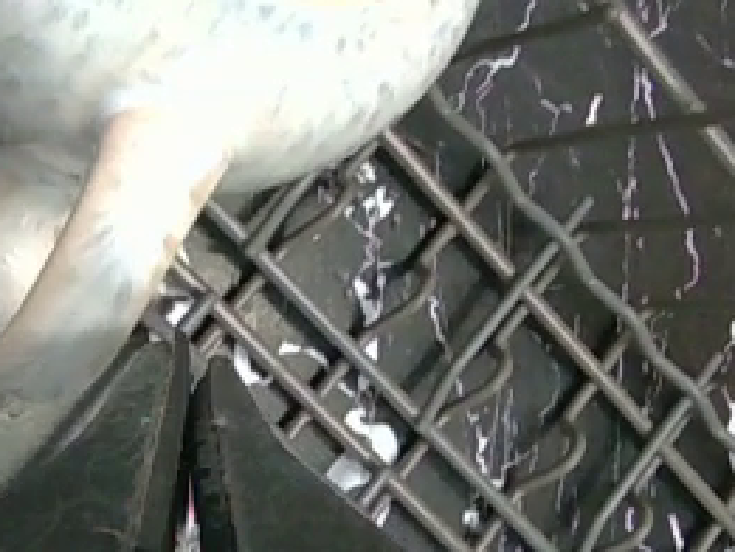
Which has the lower depth value, the surface at (311,401) or the surface at (150,547)? Tell me briefly. Closer: the surface at (150,547)
What's the camera depth reading for the surface at (212,237)? A rough figure will do. Tell me briefly. Looks like 24cm.
Is the distance from the camera to the surface at (468,550) greater than the distance to the surface at (271,71)? (yes/no) Yes.
